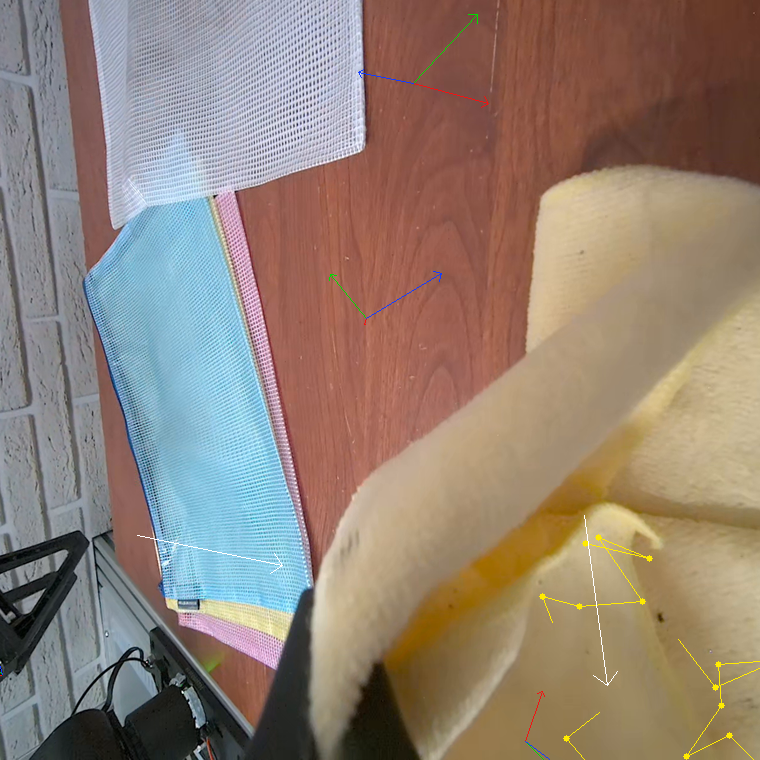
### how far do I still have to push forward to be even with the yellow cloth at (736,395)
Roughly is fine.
2 inches.

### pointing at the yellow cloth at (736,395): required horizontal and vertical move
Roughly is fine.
5 inches right and 1 inch up.

